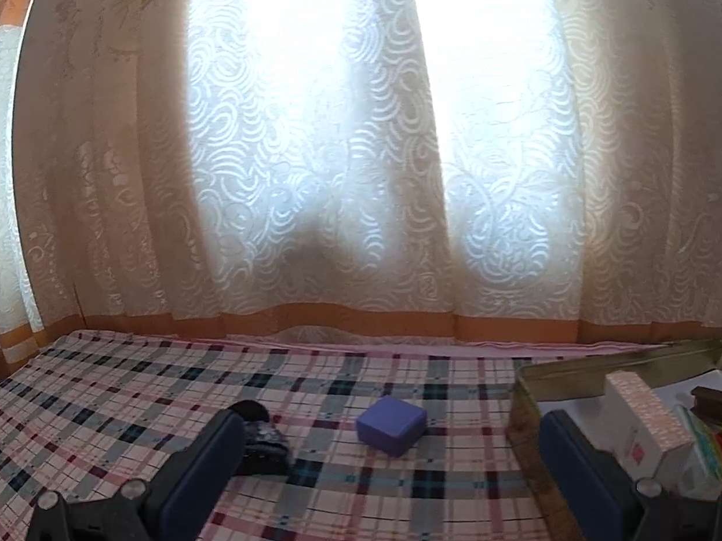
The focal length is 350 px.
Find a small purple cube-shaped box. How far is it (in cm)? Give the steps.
Position in the image: (392, 425)
Opposite edges: (362, 413), (421, 438)
Apparent size = √((421 − 362)² + (438 − 413)²) = 64 px
True size ≈ 4.6 cm
Distance = focal length × true size / apparent size = 350 × 4.6 / 64 = 25.2 cm
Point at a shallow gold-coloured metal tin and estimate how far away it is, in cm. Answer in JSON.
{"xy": [528, 426], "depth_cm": 20.4}
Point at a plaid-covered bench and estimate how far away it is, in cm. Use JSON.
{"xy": [342, 507], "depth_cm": 19.2}
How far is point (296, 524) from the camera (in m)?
0.177
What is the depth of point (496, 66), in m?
0.259
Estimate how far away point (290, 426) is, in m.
0.265
